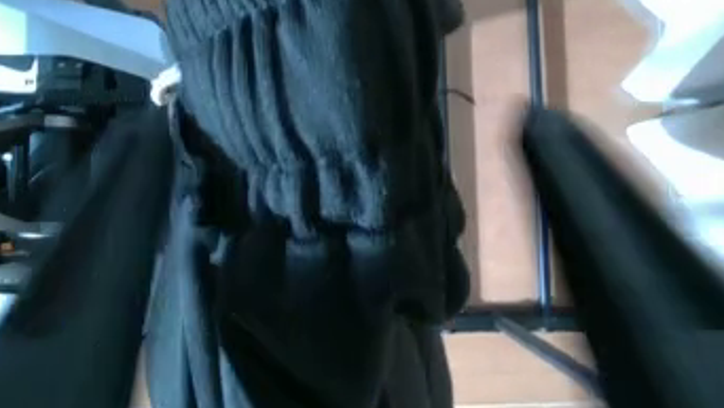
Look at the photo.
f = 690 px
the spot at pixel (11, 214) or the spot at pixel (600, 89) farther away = the spot at pixel (600, 89)
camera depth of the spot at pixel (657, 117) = 44.1 in
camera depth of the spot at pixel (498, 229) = 47.7 in
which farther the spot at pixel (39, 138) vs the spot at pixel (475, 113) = the spot at pixel (475, 113)
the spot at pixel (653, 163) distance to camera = 47.0 in
